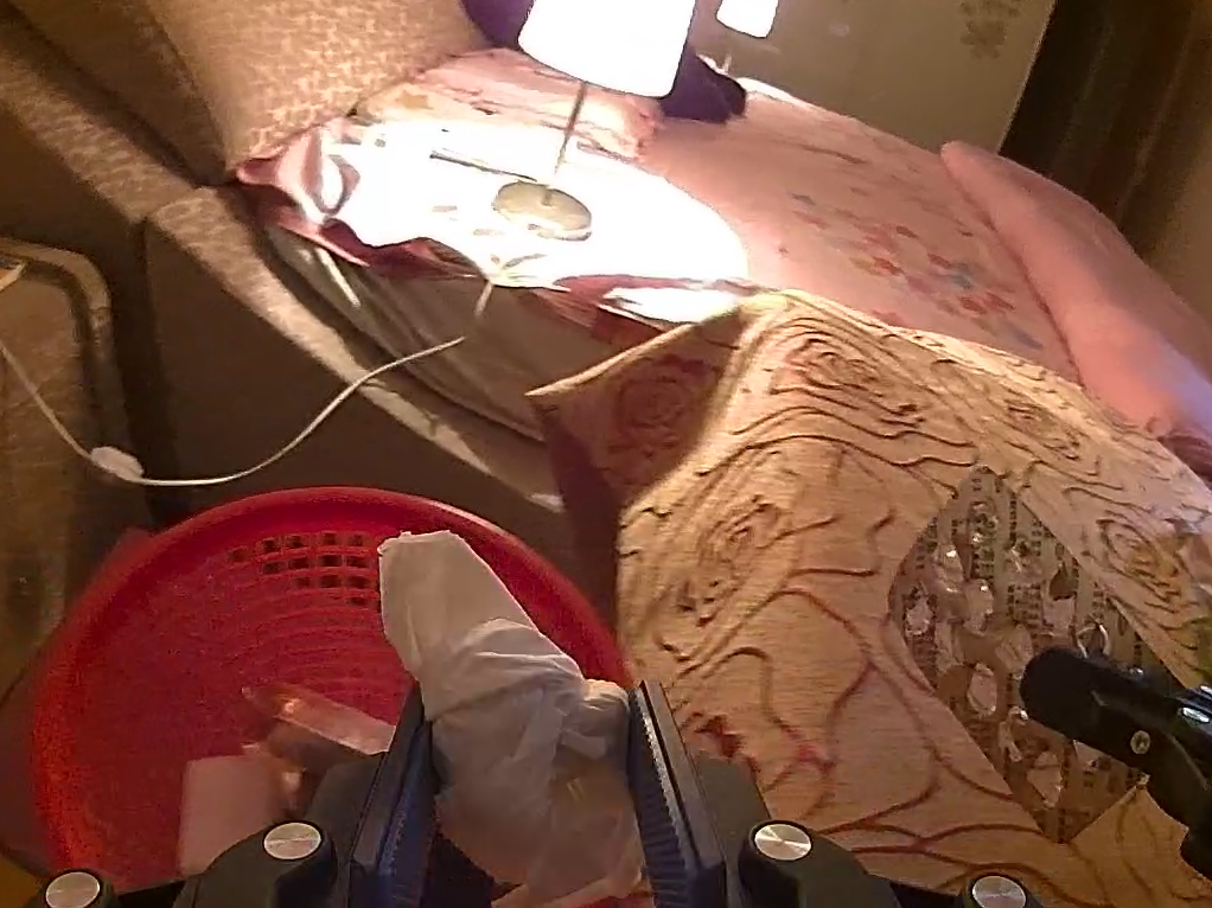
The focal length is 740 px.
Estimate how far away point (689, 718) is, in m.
0.235
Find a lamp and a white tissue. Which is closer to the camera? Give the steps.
Lamp: pixel (611, 14), depth ~ 57.9 cm
White tissue: pixel (531, 742), depth ~ 10.8 cm
Compare the depths: 10.8 < 57.9
Answer: white tissue
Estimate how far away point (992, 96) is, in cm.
251.4
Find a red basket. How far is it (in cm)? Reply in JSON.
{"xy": [255, 592], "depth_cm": 29.5}
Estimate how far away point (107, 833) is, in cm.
20.5
